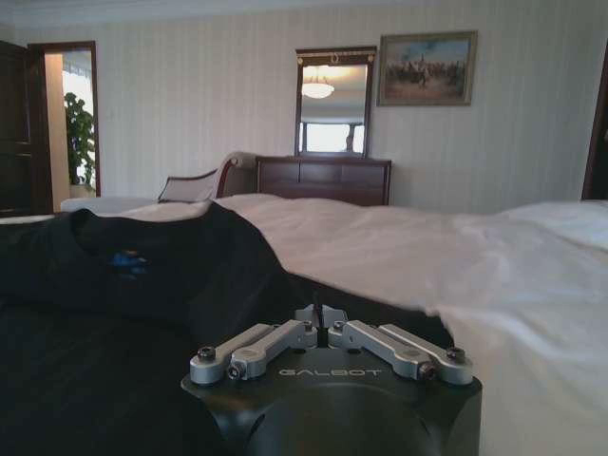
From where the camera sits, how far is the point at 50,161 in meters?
4.539

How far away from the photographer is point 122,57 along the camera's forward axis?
4.026 meters

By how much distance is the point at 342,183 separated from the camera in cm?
312.5

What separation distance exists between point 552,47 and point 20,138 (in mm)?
5414

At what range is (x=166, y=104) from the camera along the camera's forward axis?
396.6 cm

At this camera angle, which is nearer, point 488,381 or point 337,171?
point 488,381

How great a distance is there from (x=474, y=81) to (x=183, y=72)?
282.6 cm

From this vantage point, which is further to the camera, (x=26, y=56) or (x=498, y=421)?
(x=26, y=56)

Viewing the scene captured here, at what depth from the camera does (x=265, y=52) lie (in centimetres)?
361.9

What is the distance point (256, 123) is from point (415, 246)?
3330 millimetres

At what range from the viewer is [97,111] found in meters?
4.156

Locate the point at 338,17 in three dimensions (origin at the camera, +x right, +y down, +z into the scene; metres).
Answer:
(0.357, -1.970, 3.402)

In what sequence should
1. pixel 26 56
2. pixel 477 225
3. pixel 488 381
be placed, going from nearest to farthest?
1. pixel 488 381
2. pixel 477 225
3. pixel 26 56

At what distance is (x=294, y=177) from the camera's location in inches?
127.28

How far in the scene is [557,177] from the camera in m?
3.115

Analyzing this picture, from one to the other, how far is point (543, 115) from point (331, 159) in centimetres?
181.5

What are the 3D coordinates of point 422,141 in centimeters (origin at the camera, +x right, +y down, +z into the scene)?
(110.8, -81.7, 336.3)

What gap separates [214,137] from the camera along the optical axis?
388.0 cm

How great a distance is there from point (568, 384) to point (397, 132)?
337.8 cm

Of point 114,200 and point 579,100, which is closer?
point 579,100

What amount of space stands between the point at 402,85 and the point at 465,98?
1.836 ft

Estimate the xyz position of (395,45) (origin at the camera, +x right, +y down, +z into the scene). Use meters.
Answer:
(0.856, -1.665, 3.304)

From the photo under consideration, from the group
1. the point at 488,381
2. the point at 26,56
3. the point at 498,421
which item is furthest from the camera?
the point at 26,56
